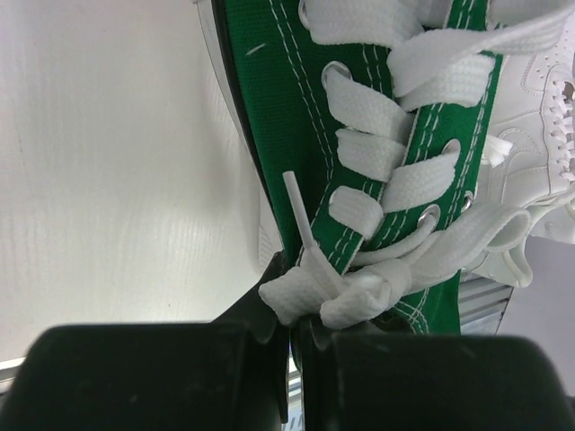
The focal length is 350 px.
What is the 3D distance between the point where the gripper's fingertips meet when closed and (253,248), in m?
0.131

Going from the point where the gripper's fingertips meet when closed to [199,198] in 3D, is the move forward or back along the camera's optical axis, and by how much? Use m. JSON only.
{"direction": "forward", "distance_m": 0.087}

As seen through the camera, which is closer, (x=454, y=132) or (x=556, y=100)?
(x=454, y=132)

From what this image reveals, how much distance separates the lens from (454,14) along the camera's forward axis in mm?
74

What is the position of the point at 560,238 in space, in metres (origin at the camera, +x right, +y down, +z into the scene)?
(0.293, 0.024, 0.379)

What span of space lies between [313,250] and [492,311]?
672 millimetres

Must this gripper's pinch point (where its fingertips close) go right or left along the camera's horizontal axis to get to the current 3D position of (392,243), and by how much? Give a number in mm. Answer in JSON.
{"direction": "right", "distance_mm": 26}

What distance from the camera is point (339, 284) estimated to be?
0.272 feet

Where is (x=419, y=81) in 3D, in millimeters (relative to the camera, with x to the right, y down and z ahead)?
(28, -30, 76)

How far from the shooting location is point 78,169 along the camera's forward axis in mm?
190

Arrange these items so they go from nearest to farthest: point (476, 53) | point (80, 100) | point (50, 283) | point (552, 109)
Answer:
point (476, 53) → point (80, 100) → point (50, 283) → point (552, 109)

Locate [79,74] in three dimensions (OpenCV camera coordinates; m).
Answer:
(-0.108, -0.072, 0.177)

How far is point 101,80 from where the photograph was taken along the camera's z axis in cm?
18.2

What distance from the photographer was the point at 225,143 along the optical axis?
234mm

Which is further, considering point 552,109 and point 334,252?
point 552,109

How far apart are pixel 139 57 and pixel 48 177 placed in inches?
3.17

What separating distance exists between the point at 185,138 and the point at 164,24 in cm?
6.3

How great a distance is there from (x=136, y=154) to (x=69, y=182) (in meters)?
0.038

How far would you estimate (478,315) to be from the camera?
598mm

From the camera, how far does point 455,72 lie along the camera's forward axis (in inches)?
2.97

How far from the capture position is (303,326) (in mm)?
77

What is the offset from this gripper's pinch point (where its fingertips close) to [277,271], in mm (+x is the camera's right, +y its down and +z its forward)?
(-6, -1, -35)

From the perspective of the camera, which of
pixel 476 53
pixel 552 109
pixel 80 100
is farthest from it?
pixel 552 109

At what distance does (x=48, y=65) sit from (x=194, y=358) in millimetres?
195

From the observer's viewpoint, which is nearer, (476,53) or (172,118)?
(476,53)

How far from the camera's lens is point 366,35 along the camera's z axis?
79 millimetres

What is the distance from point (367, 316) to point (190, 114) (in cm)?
18.0
